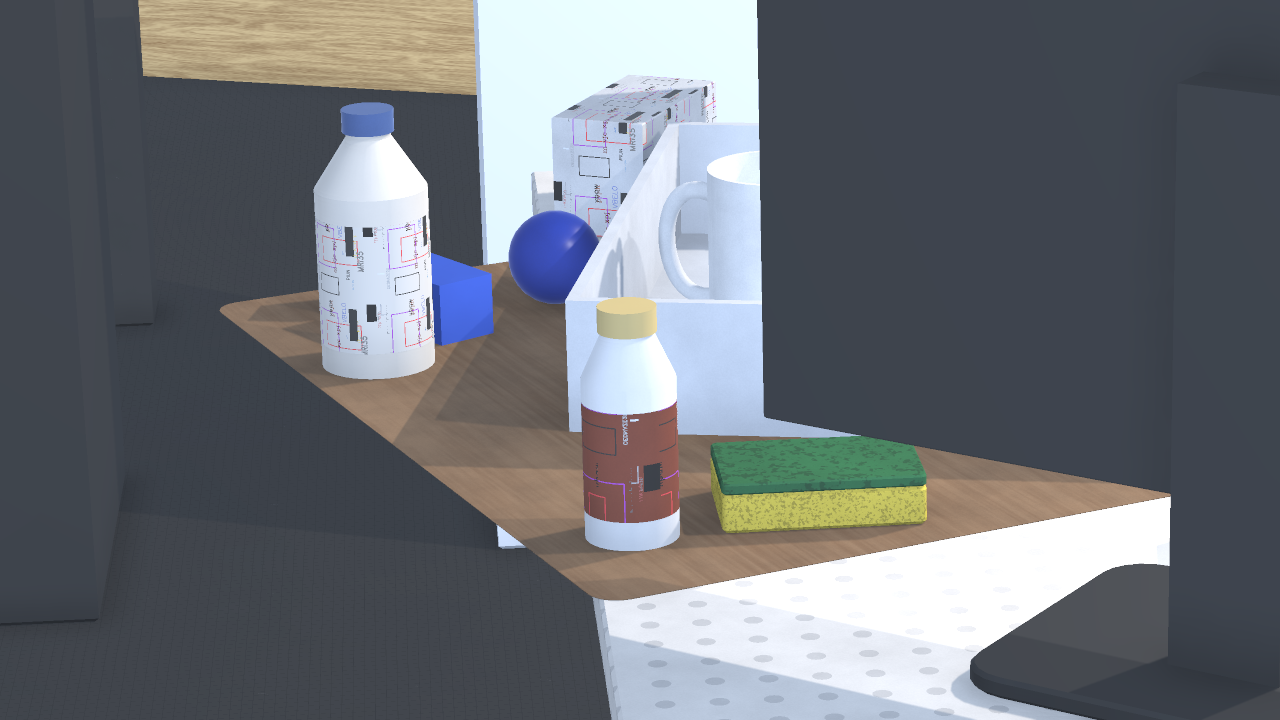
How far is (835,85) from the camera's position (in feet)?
5.931

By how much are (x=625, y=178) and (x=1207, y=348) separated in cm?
82.8

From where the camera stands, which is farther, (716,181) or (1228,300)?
(716,181)

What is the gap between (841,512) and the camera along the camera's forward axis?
1.962m

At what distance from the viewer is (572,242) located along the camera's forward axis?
2.329m

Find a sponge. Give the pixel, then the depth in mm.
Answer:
(817,484), 1957 mm

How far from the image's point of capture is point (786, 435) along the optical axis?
2.106m

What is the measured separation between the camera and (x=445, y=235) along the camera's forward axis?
4.831 m

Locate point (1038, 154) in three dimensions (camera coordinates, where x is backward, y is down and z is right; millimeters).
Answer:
(-1755, -93, 180)

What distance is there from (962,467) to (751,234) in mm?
213

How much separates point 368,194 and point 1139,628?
1.947 feet

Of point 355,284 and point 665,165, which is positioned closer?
point 355,284

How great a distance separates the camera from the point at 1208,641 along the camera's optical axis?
174.0cm

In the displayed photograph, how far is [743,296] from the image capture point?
7.208 feet

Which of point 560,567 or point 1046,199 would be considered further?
point 560,567

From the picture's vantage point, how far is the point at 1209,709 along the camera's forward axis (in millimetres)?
1704

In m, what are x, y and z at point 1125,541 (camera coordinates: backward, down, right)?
(-1.938, 0.091, 0.243)

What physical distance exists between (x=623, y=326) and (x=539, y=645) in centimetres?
161.4
